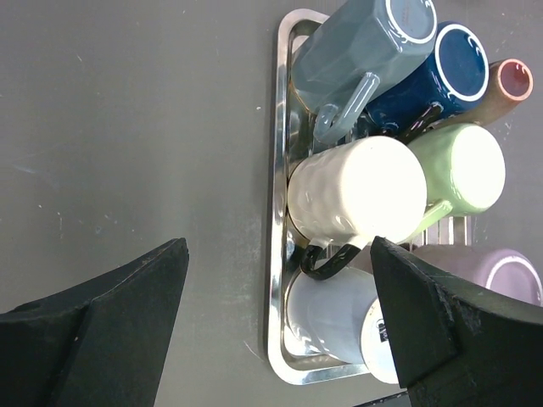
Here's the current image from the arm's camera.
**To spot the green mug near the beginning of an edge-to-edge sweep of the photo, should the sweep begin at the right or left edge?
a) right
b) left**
a) right

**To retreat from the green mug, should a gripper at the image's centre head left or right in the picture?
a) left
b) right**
a) left

